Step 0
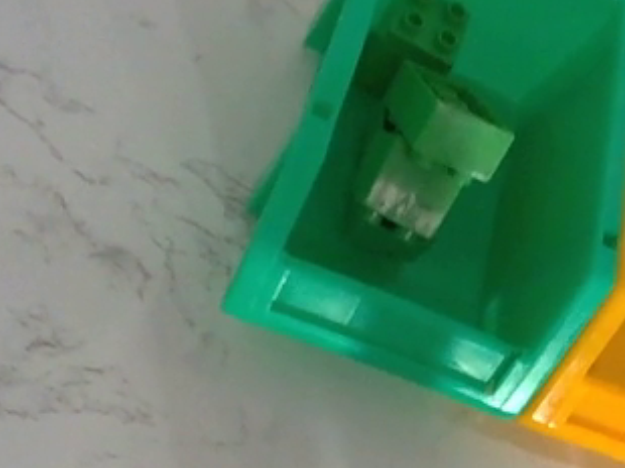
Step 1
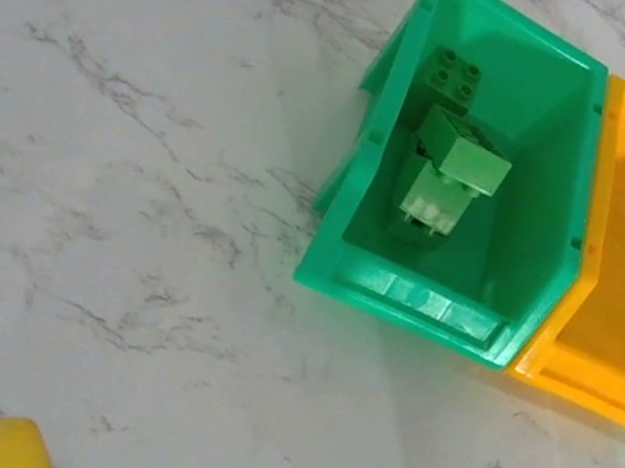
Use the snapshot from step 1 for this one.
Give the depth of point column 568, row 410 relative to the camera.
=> About 0.355 meters.
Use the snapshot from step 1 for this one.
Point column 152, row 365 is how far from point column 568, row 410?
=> About 0.238 meters.
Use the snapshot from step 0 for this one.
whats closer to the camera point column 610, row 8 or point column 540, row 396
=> Point column 540, row 396.
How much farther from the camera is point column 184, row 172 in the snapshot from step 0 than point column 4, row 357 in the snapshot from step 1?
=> 0.050 meters.
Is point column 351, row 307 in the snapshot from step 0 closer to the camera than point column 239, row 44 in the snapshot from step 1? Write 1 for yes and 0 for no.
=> 1
